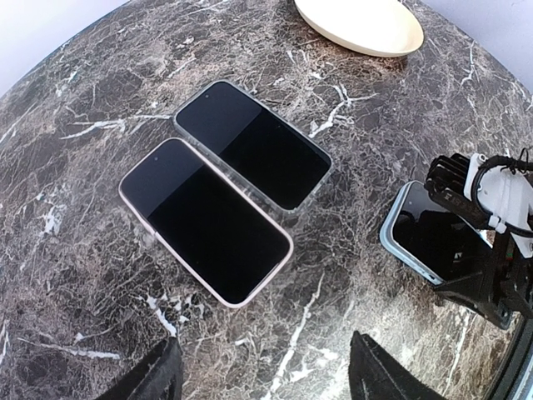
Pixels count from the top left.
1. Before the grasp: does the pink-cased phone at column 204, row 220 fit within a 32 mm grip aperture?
nope
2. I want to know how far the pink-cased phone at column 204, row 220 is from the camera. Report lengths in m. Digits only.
0.227
